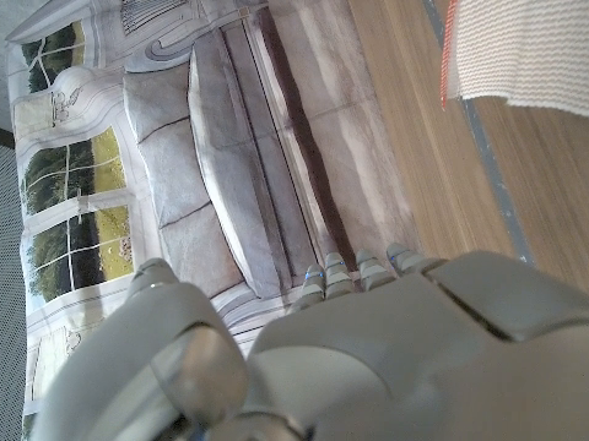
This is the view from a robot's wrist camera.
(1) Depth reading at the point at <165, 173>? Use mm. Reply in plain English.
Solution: The point at <165, 173> sits 597 mm from the camera.
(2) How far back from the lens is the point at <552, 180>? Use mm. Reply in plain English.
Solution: The camera sees the point at <552, 180> at a depth of 192 mm.
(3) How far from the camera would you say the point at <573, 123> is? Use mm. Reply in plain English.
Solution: The z-distance from the camera to the point at <573, 123> is 168 mm.
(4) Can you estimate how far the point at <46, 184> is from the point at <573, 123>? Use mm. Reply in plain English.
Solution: The distance from the point at <573, 123> to the point at <46, 184> is 870 mm.
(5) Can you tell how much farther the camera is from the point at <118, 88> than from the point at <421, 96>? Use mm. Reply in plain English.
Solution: Seen from the camera, the point at <118, 88> lies further off than the point at <421, 96> by about 292 mm.
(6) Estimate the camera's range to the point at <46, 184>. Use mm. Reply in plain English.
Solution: The point at <46, 184> lies at roughly 622 mm from the camera.
